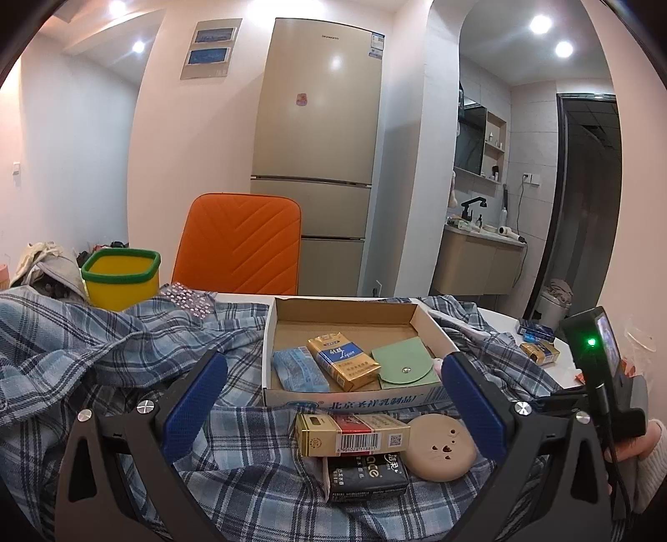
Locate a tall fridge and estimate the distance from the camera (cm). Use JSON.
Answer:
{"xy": [317, 159], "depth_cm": 97.8}

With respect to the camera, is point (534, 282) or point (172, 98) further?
point (534, 282)

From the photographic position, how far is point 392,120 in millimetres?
1357

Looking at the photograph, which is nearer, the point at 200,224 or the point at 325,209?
the point at 200,224

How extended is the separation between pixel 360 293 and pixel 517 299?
51.98 inches

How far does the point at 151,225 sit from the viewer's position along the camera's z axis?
134.4cm

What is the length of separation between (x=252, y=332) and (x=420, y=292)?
124.6cm

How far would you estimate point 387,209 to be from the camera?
1.469 metres

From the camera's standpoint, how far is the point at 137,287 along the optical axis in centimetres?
29.4

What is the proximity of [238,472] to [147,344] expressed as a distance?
158 mm

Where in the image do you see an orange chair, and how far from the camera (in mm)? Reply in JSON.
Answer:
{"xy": [240, 244], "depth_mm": 637}

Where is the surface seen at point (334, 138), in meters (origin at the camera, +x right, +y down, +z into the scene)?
(0.012, -0.584, 0.960)

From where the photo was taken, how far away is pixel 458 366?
90 mm

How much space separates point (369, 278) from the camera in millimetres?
1731

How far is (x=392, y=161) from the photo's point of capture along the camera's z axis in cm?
139.9

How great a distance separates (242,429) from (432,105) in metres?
1.473

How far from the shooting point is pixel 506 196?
1.775 meters

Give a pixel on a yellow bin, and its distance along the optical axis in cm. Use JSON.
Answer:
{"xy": [121, 277], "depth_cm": 27.4}

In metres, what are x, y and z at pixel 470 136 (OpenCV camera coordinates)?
(1.039, -1.069, 1.504)

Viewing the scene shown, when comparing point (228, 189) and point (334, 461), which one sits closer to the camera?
point (334, 461)
